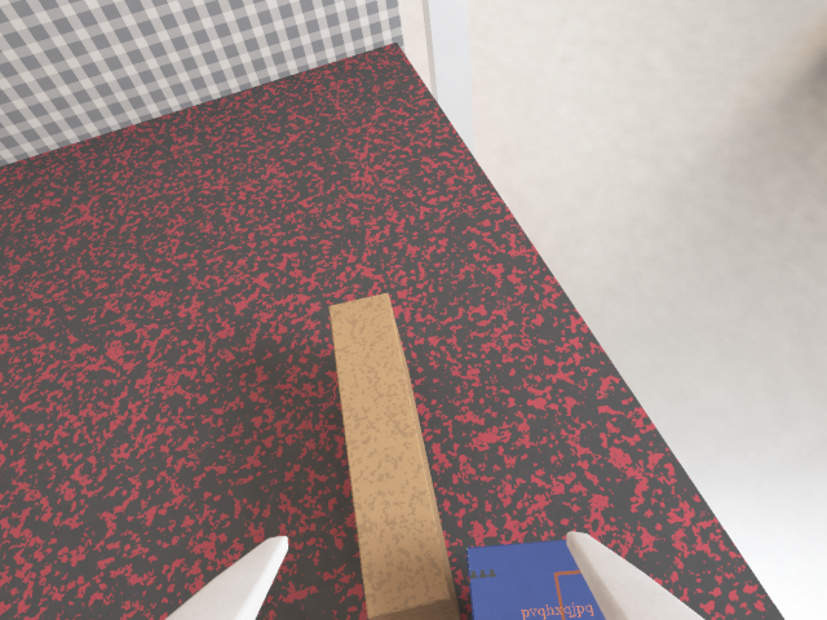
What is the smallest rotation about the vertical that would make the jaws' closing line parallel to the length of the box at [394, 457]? Around 80°.
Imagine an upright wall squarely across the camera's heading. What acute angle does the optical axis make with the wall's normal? Around 54°.
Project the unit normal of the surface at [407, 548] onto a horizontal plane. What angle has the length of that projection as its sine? Around 0°.
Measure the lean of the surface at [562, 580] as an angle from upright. Around 90°.
